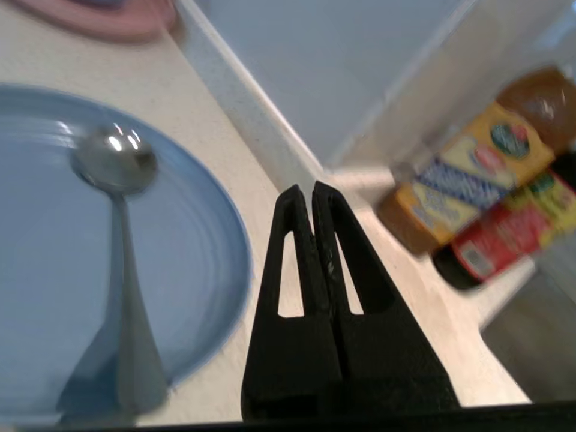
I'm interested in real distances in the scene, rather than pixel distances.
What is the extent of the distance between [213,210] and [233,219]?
17 mm

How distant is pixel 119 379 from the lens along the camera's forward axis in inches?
7.25

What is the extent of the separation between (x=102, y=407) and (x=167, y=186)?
154mm

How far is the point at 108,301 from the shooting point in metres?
0.209

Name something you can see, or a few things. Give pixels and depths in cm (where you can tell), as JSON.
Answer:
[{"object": "metal spoon", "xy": [120, 252], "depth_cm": 23.1}, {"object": "light-blue plate", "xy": [9, 287]}, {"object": "pink plate", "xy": [99, 14]}]

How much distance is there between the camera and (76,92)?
31.5cm

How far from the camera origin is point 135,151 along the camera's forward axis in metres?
0.274

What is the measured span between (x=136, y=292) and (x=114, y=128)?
123mm

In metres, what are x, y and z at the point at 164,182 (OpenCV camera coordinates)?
(-0.090, -0.024, 0.283)

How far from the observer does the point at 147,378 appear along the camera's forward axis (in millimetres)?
191

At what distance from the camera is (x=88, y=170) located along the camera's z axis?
0.253 m

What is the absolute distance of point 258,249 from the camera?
0.988ft

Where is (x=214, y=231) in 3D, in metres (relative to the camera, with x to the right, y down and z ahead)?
(-0.052, 0.011, 0.276)

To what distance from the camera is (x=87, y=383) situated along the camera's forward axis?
0.577 feet

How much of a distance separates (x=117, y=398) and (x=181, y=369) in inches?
1.29
